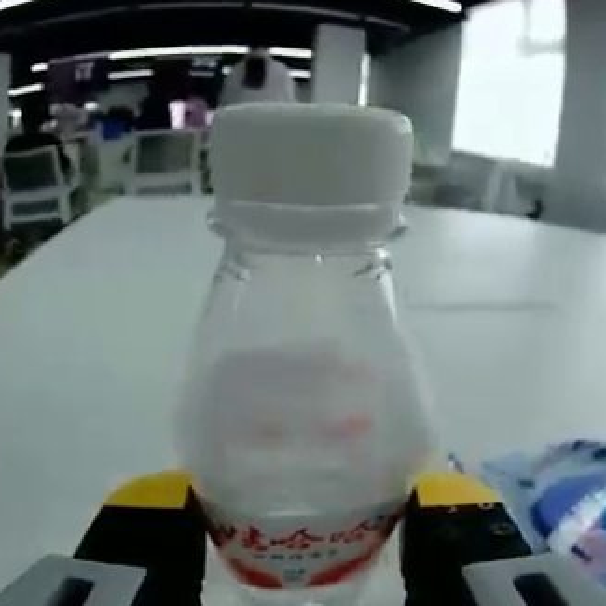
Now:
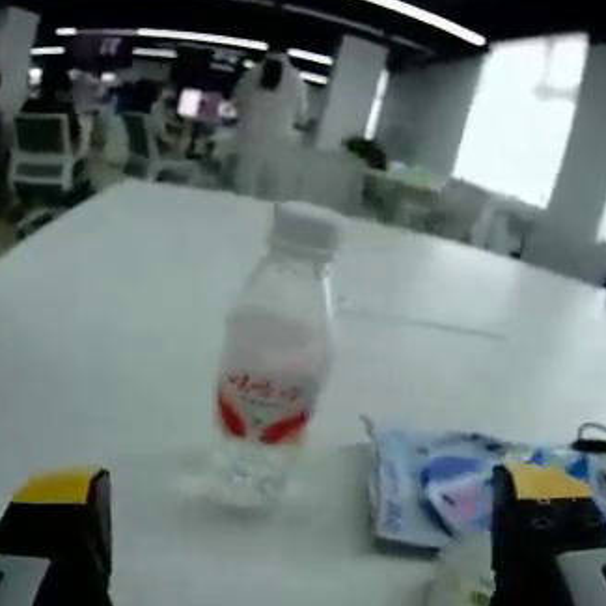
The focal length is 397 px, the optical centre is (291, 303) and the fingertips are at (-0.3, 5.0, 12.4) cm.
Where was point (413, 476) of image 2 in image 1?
[523, 524]
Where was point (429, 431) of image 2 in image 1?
[523, 450]
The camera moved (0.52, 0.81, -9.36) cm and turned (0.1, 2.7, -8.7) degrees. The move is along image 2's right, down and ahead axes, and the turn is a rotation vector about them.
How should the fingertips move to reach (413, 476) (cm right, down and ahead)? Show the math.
In image 1: (523, 524)
Lens distortion: too large to triangulate
Depth ≈ 25.8 cm
Right of the camera ≈ 8.8 cm
Down from the camera ≈ 12.5 cm
From the fingertips = (right, down, depth) - fingertips = (8.8, 12.5, 25.8) - (-0.3, 5.0, 12.4) = (9.1, 7.5, 13.4) cm
Would the fingertips close on that exact spot? no
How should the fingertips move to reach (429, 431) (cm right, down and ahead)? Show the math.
In image 1: (523, 450)
Lens distortion: too large to triangulate
Depth ≈ 30.6 cm
Right of the camera ≈ 11.6 cm
Down from the camera ≈ 10.7 cm
From the fingertips = (right, down, depth) - fingertips = (11.6, 10.7, 30.6) - (-0.3, 5.0, 12.4) = (11.9, 5.7, 18.2) cm
Would the fingertips close on that exact spot? no
